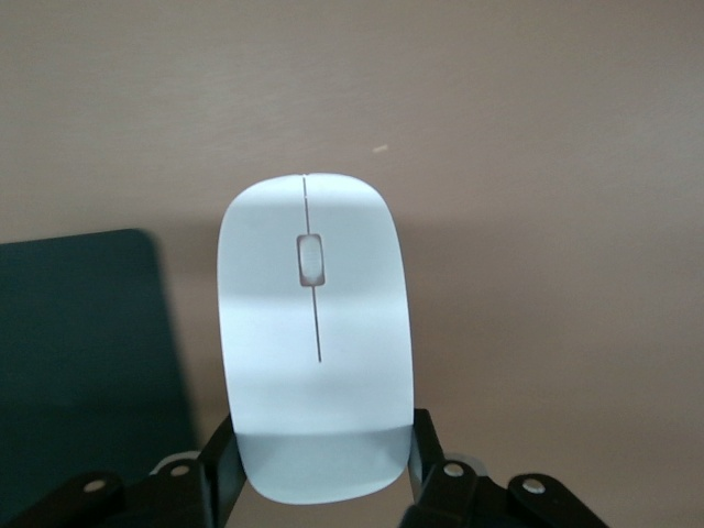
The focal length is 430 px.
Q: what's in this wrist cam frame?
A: A white computer mouse sits between two black gripper fingers over a plain beige-brown surface, with a dark green rounded-corner item at the left.
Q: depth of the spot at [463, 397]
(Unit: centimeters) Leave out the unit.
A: 26.3
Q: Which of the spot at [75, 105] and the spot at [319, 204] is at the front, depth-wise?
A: spot at [319, 204]
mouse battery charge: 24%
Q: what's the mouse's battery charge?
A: The mouse's battery charge is 24%.
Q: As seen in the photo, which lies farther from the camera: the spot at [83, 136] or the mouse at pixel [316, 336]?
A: spot at [83, 136]
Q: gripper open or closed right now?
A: It's partly open, with the fingers apart on either side of the mouse.
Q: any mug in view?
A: No, there's no mug in view.
